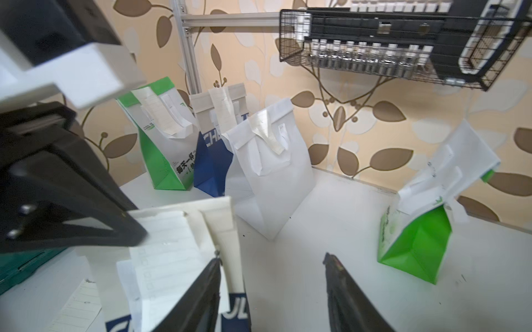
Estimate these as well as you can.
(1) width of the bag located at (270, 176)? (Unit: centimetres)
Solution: 24 cm.
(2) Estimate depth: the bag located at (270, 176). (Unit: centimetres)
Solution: 43 cm.
